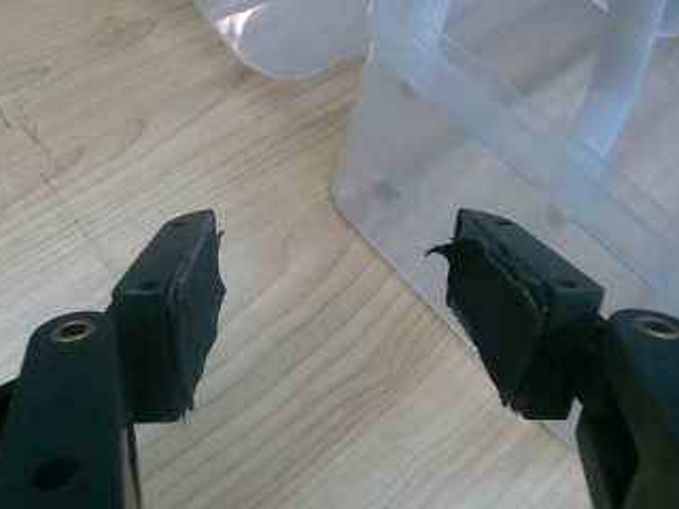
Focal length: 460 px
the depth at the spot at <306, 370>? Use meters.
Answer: 0.183m
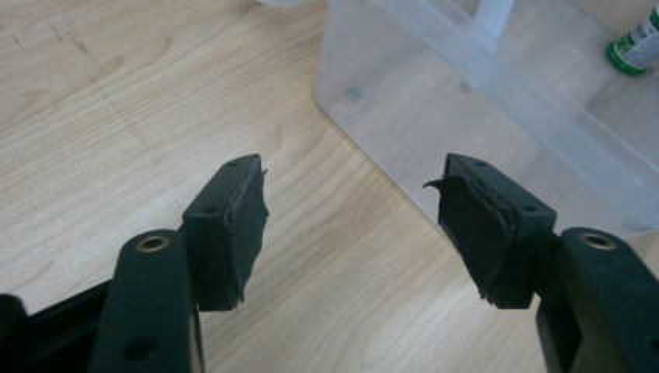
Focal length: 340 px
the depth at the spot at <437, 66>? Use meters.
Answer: 0.138m
